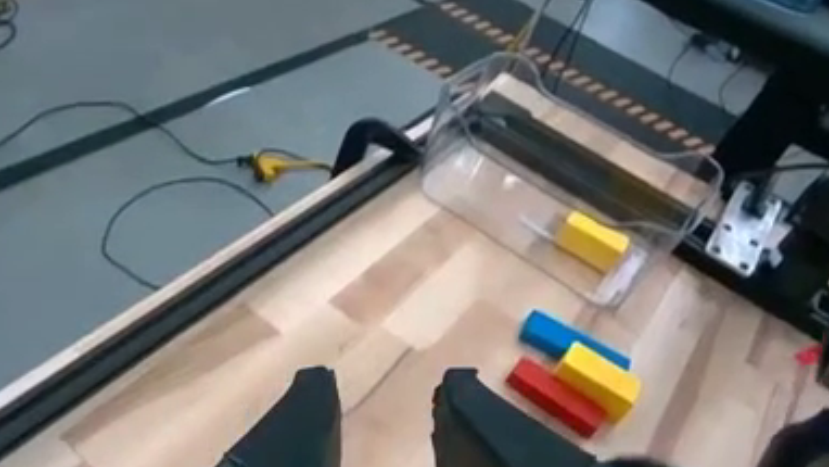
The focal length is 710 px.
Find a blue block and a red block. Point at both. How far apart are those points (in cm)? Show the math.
Blue block: pixel (547, 335), depth ≈ 58.4 cm
Red block: pixel (576, 411), depth ≈ 53.6 cm
Offset in the image plane ≈ 5.4 cm
Depth offset = 58.4 - 53.6 = 4.8 cm
Distance = √(offset in the image plane² + depth offset²) = √(5.4² + 4.8²) = 7.2 cm
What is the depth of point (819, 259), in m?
0.680
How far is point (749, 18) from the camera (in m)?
0.930
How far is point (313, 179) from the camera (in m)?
2.121
